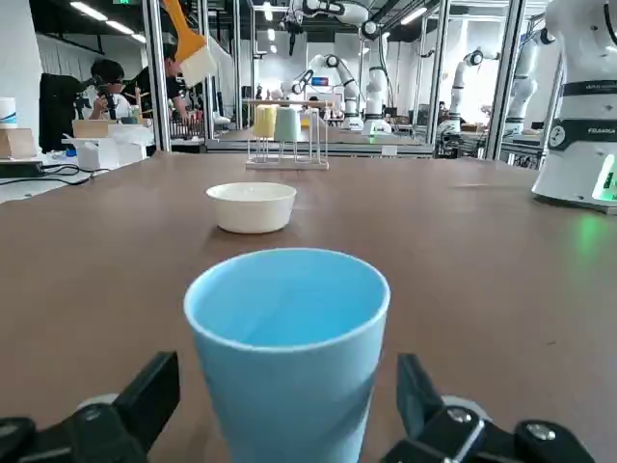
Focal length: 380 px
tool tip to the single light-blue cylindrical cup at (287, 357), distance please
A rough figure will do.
5 cm.

